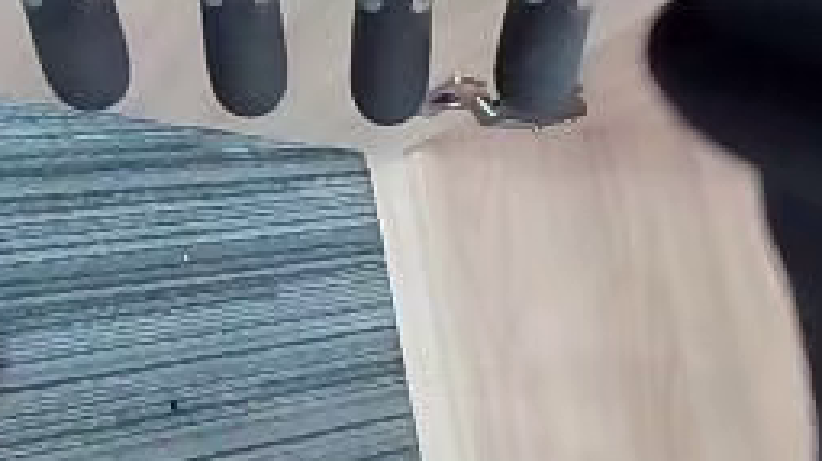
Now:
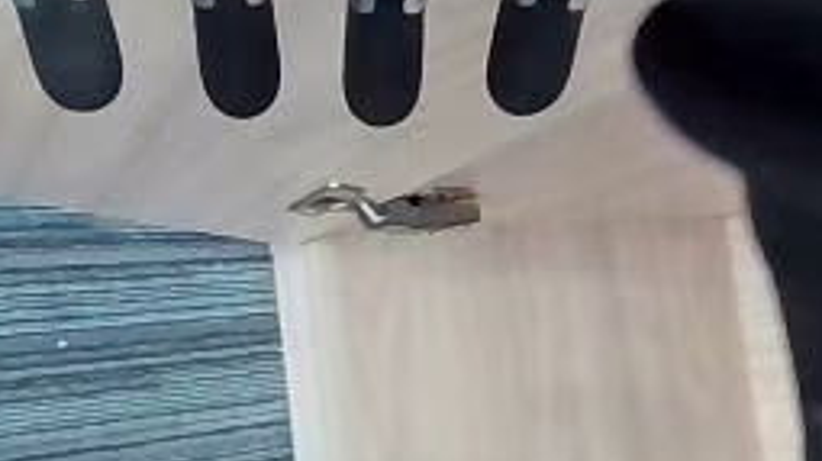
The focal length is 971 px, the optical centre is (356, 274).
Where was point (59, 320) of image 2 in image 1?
[181, 236]
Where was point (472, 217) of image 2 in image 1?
[579, 110]
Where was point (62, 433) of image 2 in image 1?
[193, 340]
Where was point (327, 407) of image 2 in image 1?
[438, 306]
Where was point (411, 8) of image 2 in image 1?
on the gripper
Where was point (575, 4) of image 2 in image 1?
on the gripper
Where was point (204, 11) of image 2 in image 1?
on the gripper
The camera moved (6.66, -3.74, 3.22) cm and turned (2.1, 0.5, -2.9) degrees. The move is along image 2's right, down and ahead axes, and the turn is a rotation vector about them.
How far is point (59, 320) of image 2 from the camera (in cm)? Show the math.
Match in image 1: (181, 236)
Lens distortion: small
With the camera's turn undone = (181, 236) rotated by (-2.1, -0.5, 2.9) degrees = (174, 263)
Parallax in x = 174 - 59 = 115 px
Pixels from centre = 174 - 356 = -182 px
Depth = (focal length * move right - pixels from centre * move ahead) / parallax = (971 * 6.66 - (-182) * 3.22) / 115 = (6466.86 - (-586.04)) / 115 = 7052.9 / 115 = 61.3 cm
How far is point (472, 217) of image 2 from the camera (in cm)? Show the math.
Match in image 1: (579, 110)
Lens distortion: small
With the camera's turn undone = (579, 110) rotated by (-2.1, -0.5, 2.9) degrees = (576, 158)
Parallax in x = 576 - 472 = 104 px
Pixels from centre = 576 - 356 = 220 px
Depth = (focal length * move right - pixels from centre * move ahead) / parallax = (971 * 6.66 - 220 * 3.22) / 104 = (6466.86 - 708.4) / 104 = 5758.46 / 104 = 55.4 cm
